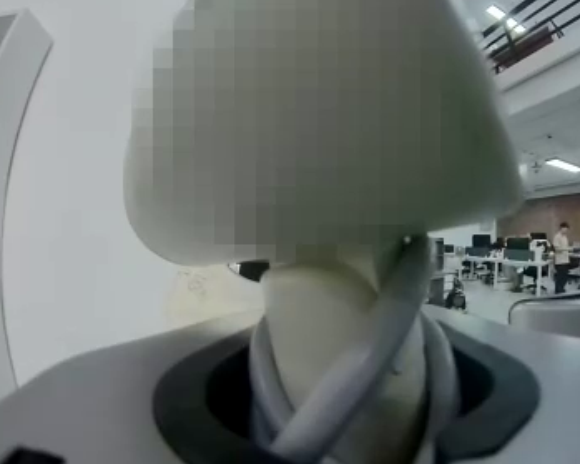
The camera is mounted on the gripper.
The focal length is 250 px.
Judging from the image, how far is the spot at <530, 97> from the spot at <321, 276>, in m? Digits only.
2.916
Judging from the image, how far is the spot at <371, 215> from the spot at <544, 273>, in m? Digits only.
6.329
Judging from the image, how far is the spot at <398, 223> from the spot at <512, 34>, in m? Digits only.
3.717
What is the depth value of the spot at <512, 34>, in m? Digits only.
1.595
